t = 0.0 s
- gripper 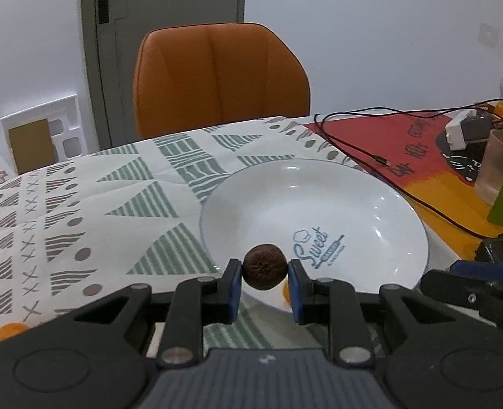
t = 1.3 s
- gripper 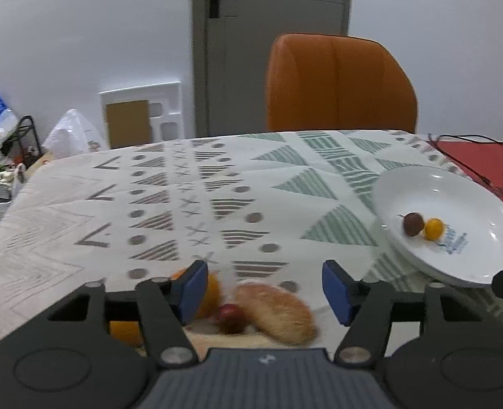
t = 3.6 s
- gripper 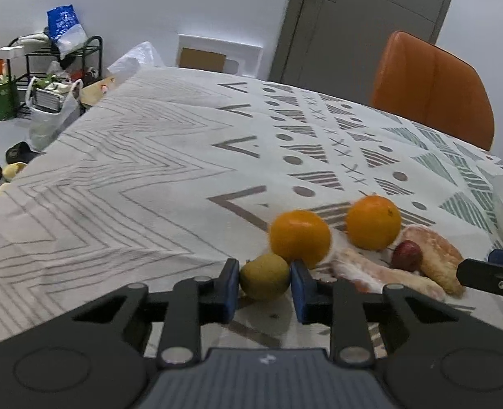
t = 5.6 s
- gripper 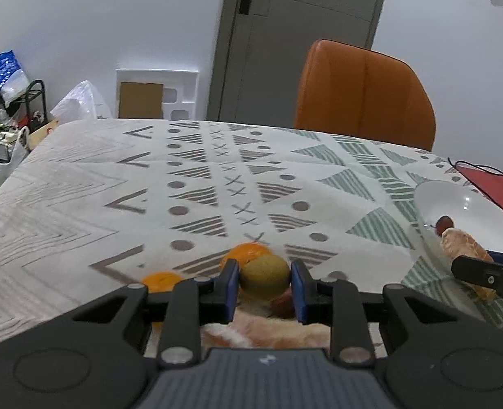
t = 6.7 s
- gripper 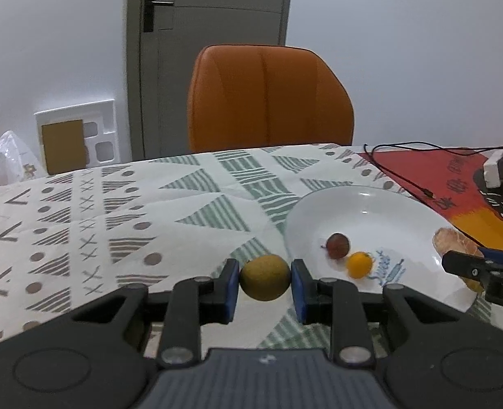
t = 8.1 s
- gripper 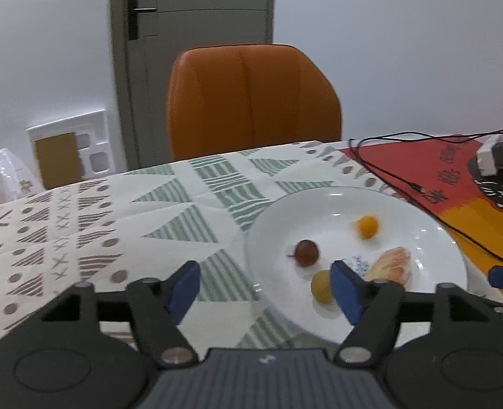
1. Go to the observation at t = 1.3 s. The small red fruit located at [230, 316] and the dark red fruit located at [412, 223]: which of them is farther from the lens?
the dark red fruit
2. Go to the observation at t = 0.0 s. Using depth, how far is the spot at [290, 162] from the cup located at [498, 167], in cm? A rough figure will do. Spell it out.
thirty centimetres
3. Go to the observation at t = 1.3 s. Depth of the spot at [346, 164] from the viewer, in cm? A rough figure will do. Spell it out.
forty-two centimetres
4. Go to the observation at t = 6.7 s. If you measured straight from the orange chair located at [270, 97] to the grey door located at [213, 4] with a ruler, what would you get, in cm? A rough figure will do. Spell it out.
ninety-seven centimetres
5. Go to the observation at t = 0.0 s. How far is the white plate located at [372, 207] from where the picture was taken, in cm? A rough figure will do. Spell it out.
thirty centimetres
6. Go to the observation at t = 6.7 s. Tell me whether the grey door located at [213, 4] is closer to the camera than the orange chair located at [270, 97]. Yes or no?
no
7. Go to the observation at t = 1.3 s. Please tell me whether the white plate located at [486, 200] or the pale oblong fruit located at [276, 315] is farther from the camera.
the white plate
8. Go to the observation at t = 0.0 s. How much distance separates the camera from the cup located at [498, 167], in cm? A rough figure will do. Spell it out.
thirty-two centimetres
